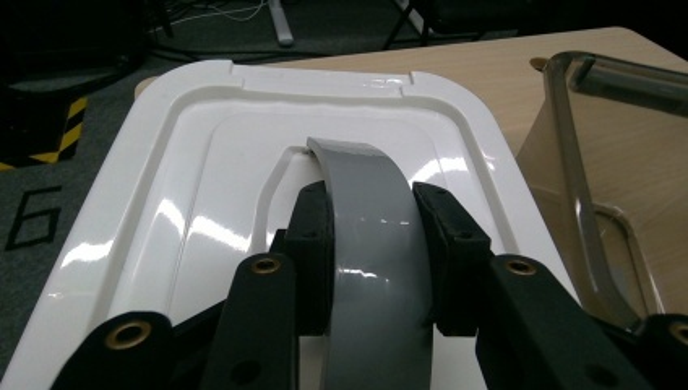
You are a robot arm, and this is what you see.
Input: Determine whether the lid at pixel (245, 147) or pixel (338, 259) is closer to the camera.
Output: pixel (338, 259)
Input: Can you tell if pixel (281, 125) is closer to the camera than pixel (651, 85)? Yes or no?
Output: yes
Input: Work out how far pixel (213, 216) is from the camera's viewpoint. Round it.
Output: 0.14 m
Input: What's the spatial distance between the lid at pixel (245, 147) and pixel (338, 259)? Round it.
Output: 0.11 m
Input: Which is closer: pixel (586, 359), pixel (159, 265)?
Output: pixel (586, 359)
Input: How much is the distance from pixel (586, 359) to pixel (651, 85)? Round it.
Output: 0.30 m
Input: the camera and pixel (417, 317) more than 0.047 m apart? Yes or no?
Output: yes
